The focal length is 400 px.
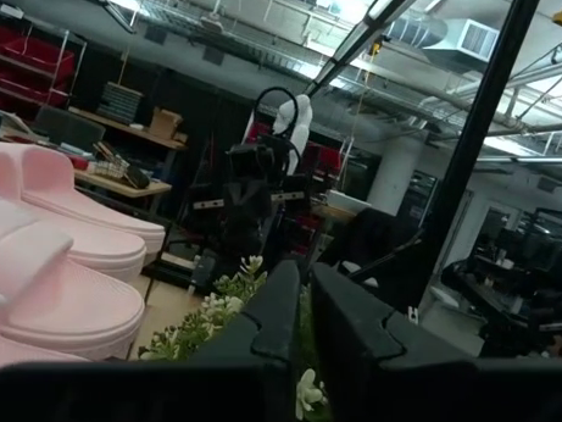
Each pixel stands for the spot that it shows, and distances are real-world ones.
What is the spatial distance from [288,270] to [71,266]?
0.623ft

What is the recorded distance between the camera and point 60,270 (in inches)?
8.74

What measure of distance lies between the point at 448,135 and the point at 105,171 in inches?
161.35

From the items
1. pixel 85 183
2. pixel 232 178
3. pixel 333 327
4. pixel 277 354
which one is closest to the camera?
pixel 277 354

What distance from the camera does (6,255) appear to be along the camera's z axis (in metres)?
0.178

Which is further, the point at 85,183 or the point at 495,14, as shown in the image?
the point at 495,14

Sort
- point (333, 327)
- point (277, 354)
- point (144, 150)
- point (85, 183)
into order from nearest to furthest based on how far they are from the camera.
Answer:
1. point (277, 354)
2. point (333, 327)
3. point (85, 183)
4. point (144, 150)

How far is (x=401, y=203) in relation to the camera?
4.916 metres

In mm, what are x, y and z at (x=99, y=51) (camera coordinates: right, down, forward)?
(-2209, -1934, 4722)

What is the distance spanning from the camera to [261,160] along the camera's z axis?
621mm

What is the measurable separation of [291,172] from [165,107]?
4400mm

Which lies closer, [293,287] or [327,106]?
[293,287]

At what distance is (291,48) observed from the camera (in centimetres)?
468.2

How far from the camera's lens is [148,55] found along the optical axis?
479.3 centimetres

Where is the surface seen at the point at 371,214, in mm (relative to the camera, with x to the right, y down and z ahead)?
(581, 20, 2569)

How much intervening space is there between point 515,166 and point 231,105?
138.03 inches

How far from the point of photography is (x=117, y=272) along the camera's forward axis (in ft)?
0.910

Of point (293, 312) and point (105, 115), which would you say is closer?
point (293, 312)

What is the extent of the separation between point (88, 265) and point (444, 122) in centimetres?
513.8

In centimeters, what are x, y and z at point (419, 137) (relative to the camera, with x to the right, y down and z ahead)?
(171.9, -91.3, 493.9)

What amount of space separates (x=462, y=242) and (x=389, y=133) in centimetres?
160.6

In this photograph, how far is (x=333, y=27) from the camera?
14.217 feet

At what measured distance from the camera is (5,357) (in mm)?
158
